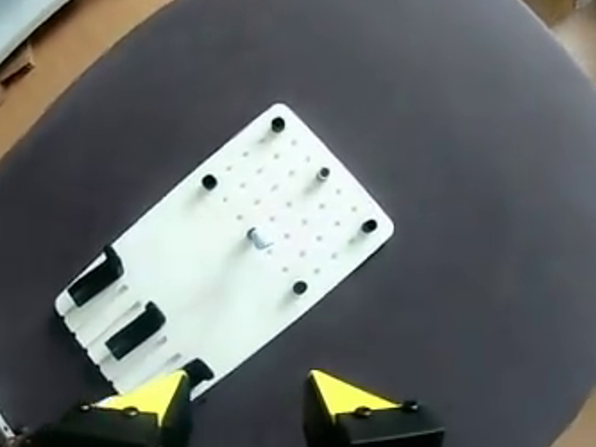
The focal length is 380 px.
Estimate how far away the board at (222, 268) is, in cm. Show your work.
Physical span ≈ 15.9 cm
Opposite edges: (162, 199), (278, 333)
Span in pixels = √((278 - 162)² + (333 - 199)²) = 177 px
Distance = focal length × physical span / span in pixels = 380 × 15.9 / 177 = 34.1 cm
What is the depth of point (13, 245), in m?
0.352
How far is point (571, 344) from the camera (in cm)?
30.8
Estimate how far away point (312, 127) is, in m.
0.340
